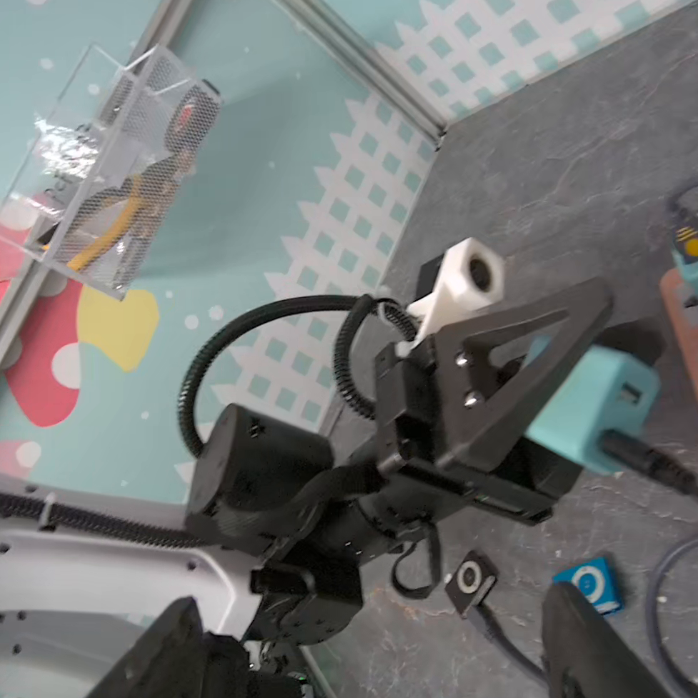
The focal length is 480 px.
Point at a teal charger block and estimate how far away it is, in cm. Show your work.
Location: (606, 396)
Edges: (570, 459), (623, 352)
Size in the image = sqrt((623 - 570)^2 + (459 - 352)^2) = 119 px
Actual size: about 4.0 cm
Distance = focal length * actual size / size in the image = 480 * 4.0 / 119 = 16.1 cm
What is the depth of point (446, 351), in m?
0.22
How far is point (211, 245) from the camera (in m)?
0.70
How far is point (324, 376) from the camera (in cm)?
81.0
